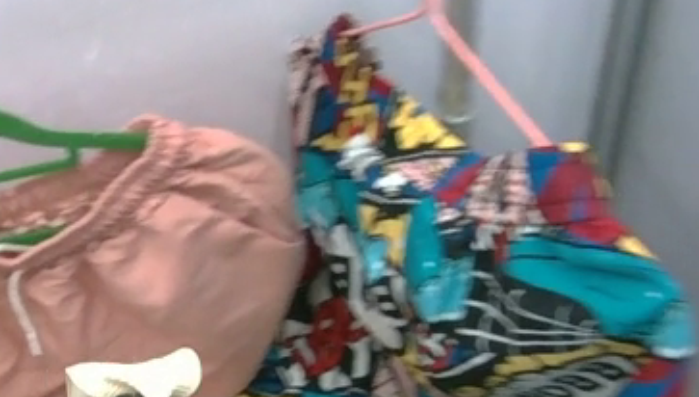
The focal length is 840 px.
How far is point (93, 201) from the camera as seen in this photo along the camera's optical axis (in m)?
0.56

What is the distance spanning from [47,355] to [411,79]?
37.5 centimetres

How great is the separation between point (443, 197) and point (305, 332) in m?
0.31

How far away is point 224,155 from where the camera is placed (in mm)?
539

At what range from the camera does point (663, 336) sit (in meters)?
0.43

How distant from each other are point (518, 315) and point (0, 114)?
324mm

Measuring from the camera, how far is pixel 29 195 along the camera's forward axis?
538mm

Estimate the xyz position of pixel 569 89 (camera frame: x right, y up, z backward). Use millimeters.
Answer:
(180, 89, -790)

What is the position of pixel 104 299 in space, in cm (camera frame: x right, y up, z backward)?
(-17.8, -7.2, -58.6)

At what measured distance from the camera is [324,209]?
2.201ft

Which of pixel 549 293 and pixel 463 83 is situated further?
pixel 463 83

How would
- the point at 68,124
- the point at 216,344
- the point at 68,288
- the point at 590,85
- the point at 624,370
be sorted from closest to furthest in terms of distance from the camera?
the point at 624,370, the point at 68,288, the point at 216,344, the point at 68,124, the point at 590,85

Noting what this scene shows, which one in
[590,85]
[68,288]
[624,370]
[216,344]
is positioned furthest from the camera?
[590,85]

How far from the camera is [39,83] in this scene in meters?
0.69

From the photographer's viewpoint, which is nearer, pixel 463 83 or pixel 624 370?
pixel 624 370

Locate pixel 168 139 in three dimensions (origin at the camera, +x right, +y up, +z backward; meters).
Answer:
(-0.112, 0.037, -0.514)

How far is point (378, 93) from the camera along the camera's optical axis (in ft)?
2.00

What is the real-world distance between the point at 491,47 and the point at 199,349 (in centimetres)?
34.8

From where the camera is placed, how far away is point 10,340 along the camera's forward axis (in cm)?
62.8

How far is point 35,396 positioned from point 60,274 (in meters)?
0.21

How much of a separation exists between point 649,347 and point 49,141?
0.35 metres

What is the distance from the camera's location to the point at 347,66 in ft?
2.03

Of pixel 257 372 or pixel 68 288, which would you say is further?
pixel 257 372
